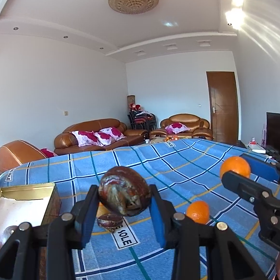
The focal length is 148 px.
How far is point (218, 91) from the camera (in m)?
3.249
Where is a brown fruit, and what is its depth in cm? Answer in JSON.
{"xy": [124, 193], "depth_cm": 9.6}
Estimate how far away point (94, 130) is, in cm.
306.9
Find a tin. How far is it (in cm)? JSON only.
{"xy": [7, 191], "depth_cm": 29.8}
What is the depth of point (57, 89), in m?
2.551
